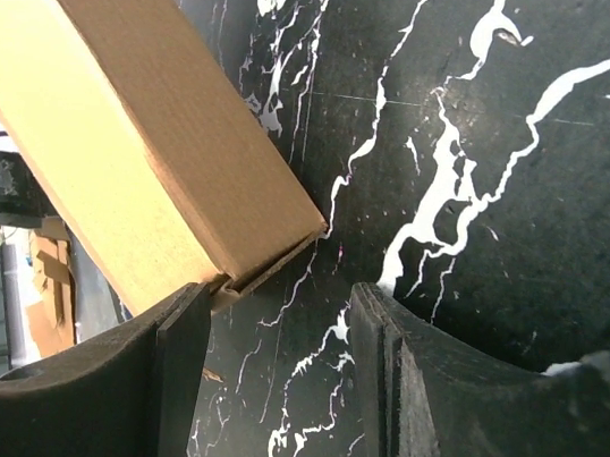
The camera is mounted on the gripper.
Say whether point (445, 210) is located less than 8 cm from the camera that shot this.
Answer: No.
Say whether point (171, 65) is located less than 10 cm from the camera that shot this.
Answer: No.
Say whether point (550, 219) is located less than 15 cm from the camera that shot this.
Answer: Yes.
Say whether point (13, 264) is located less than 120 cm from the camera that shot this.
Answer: No.
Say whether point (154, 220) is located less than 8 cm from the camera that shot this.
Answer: No.
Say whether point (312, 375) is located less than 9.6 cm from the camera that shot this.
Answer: No.
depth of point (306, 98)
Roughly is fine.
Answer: Approx. 18 cm.
